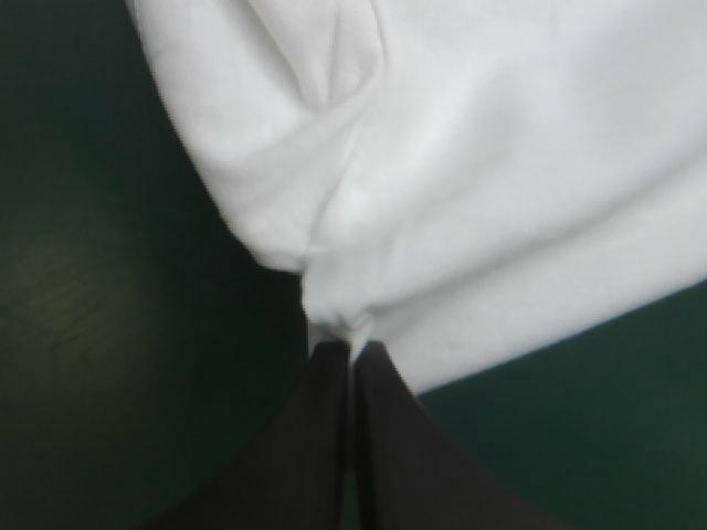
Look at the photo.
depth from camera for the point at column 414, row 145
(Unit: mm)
It's 154 millimetres away.
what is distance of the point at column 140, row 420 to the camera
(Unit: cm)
About 16.6 centimetres.
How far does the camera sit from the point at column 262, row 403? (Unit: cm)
17.2 centimetres, roughly.
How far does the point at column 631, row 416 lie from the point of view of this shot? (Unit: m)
It's roughly 0.193 metres from the lens.
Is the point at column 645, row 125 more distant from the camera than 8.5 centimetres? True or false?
True
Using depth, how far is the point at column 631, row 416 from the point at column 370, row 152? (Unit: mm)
133 millimetres
